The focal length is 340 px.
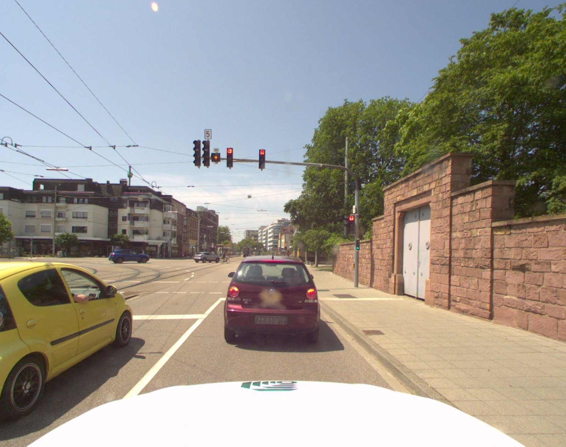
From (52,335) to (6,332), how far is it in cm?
57

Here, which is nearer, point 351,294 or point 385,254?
point 351,294

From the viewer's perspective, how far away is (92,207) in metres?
64.1

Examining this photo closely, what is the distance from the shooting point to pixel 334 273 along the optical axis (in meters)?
23.3

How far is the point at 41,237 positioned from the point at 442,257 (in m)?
71.1

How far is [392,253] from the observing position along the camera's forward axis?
492 inches

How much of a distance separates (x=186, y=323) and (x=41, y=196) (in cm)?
7182

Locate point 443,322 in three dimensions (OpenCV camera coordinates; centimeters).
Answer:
(323, 198, 697)

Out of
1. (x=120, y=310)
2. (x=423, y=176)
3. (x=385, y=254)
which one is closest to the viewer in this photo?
(x=120, y=310)

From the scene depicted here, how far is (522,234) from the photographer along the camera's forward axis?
6.43m

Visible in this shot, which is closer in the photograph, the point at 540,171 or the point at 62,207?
the point at 540,171

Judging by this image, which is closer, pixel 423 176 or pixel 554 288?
pixel 554 288

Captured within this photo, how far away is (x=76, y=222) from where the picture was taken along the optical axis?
6349 centimetres

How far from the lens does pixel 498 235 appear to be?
7054mm

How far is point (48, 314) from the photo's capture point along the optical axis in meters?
3.44

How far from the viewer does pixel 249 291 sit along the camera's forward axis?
543 cm

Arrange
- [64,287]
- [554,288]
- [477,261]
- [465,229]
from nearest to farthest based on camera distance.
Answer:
[64,287], [554,288], [477,261], [465,229]

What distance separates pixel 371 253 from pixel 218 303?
8055 millimetres

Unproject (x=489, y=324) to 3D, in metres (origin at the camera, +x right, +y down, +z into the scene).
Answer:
(3.95, 1.94, 6.69)

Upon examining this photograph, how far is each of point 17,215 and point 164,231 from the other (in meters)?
27.4

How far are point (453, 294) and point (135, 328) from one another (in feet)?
23.8

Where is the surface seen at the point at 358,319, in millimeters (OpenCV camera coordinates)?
(1557, 1998, 7135)

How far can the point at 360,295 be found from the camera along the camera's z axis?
39.3 feet
